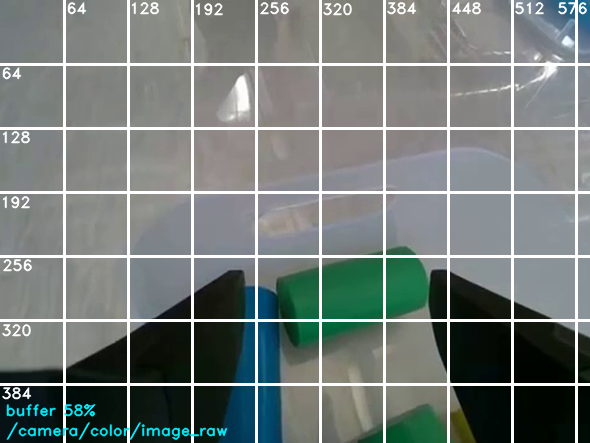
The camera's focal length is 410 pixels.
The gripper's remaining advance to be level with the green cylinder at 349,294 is 51 mm.
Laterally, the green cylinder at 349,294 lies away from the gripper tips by 11 mm right.
